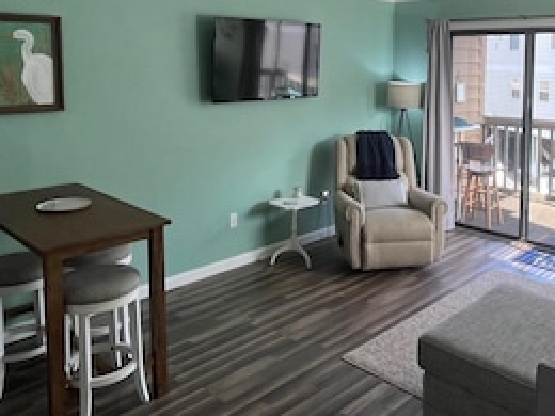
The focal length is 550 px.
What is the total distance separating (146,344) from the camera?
3.65 m

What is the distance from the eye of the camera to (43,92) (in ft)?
11.3

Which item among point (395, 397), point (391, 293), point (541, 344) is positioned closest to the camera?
point (541, 344)

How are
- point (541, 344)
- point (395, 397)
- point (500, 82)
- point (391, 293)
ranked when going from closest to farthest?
1. point (541, 344)
2. point (395, 397)
3. point (391, 293)
4. point (500, 82)

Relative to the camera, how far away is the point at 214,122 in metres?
4.26

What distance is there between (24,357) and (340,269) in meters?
2.19

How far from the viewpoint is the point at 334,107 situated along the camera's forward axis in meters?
5.04

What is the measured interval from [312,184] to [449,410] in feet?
9.41

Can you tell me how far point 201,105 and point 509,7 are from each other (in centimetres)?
280

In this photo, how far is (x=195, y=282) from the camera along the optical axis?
440 centimetres

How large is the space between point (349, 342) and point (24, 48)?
2.57m

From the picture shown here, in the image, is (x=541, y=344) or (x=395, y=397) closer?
(x=541, y=344)

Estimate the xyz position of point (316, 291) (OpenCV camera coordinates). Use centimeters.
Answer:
(33, 56, 418)

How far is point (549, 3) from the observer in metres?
4.10

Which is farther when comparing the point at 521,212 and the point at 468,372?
the point at 521,212

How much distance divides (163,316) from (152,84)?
1.68 meters

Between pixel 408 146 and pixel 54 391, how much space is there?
3.42m

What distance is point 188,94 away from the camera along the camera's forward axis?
4.08 m

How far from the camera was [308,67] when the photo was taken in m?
4.59

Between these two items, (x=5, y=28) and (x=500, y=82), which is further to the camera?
(x=500, y=82)

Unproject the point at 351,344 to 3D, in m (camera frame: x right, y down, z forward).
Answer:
(0.48, 0.77, 3.44)

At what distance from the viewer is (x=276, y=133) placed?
183 inches

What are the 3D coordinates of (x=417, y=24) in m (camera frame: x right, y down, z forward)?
(1.44, -1.87, 5.18)
